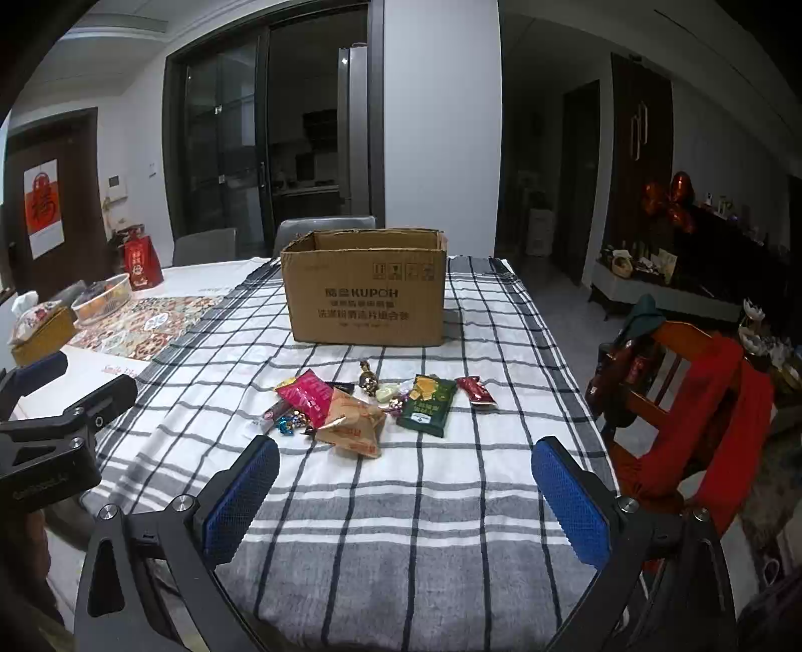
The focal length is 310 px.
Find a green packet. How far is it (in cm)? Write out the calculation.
Position in the image: (425, 404)
Endpoints: (408, 398), (449, 410)
Span in pixels = sqrt((449 - 408)**2 + (410 - 398)**2) = 43 px
Physical span ~ 4.9 cm
Distance = focal length * physical span / span in pixels = 310 * 4.9 / 43 = 35.3 cm
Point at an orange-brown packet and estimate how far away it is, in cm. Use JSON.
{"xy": [353, 422], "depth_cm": 29.2}
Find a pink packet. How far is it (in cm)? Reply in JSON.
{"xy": [306, 397], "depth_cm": 32.2}
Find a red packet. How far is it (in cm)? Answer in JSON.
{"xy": [477, 393], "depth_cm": 35.4}
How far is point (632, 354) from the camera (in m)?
0.492
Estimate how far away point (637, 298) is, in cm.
189.4
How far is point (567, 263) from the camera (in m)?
2.901
